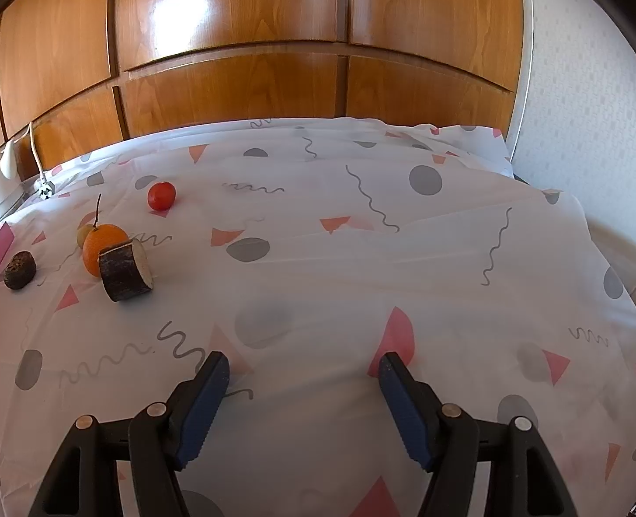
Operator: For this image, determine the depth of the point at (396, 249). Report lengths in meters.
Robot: Somewhere near 0.18 m.
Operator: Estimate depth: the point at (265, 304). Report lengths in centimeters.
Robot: Looks like 14 cm.
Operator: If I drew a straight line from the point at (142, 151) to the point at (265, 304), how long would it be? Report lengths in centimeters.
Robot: Somewhere around 38 cm.
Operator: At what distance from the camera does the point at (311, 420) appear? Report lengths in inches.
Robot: Around 4 in.
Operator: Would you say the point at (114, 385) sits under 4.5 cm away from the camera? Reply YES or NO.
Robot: NO
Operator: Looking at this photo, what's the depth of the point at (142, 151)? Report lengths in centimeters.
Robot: The camera is 34 cm from the point at (142, 151).
